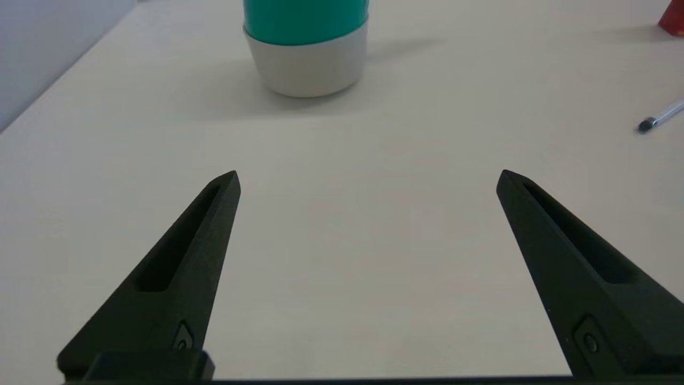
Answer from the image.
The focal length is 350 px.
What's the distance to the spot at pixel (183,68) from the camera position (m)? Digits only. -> 0.398
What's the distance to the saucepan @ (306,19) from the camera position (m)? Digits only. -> 0.270
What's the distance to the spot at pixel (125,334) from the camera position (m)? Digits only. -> 0.064
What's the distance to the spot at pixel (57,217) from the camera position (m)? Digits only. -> 0.253
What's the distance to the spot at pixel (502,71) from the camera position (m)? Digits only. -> 0.342
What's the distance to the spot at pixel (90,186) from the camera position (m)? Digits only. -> 0.273
